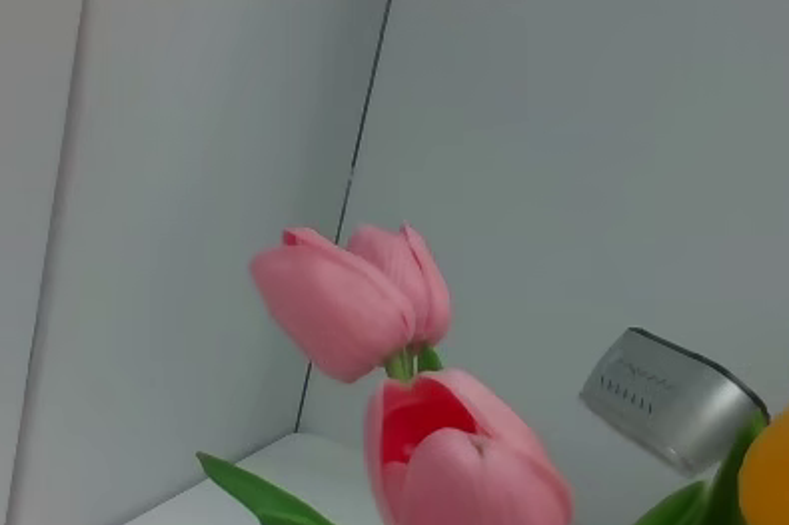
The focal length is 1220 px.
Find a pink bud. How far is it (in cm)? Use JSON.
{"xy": [340, 310], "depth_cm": 32.2}
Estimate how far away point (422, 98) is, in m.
1.02
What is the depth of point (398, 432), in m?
0.22
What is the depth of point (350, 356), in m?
0.33
